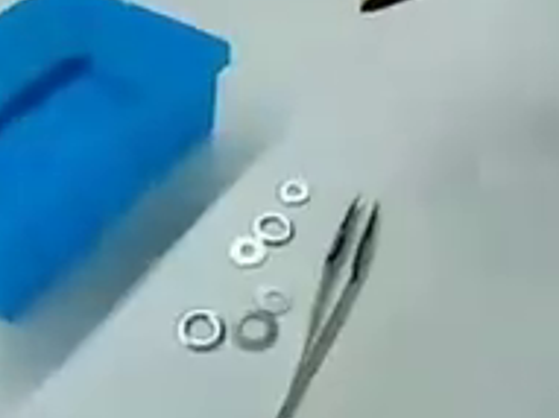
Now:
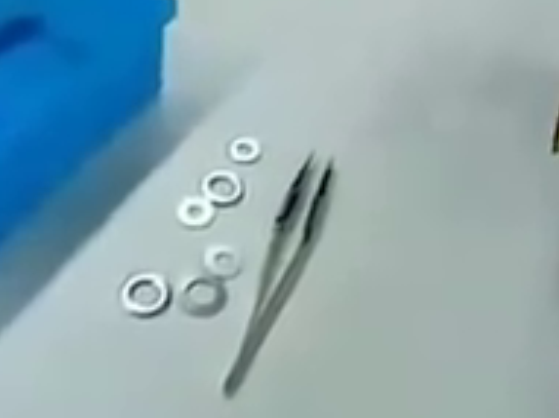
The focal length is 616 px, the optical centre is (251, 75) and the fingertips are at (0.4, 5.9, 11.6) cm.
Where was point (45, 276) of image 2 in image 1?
[103, 310]
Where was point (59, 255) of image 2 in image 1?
[116, 291]
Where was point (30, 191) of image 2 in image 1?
[87, 228]
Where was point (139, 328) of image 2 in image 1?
[193, 361]
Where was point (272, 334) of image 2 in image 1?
[321, 370]
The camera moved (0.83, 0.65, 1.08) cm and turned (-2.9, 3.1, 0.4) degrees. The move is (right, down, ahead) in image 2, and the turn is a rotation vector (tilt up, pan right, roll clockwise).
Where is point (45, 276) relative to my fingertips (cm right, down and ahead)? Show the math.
In image 1: (103, 310)
Lens distortion: too large to triangulate
Estimated depth ≈ 22.4 cm
Right of the camera ≈ -8.1 cm
Down from the camera ≈ 7.9 cm
From the fingertips = (right, down, depth) − fingertips = (-8.1, 7.9, 22.4) − (0.4, 5.9, 11.6) = (-8.5, 2.0, 10.8) cm
Would the fingertips close on that exact spot? no
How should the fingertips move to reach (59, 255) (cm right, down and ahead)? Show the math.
In image 1: (116, 291)
Lens distortion: too large to triangulate
Estimated depth ≈ 23.3 cm
Right of the camera ≈ -7.7 cm
Down from the camera ≈ 7.3 cm
From the fingertips = (right, down, depth) − fingertips = (-7.7, 7.3, 23.3) − (0.4, 5.9, 11.6) = (-8.1, 1.4, 11.7) cm
Would the fingertips close on that exact spot? no
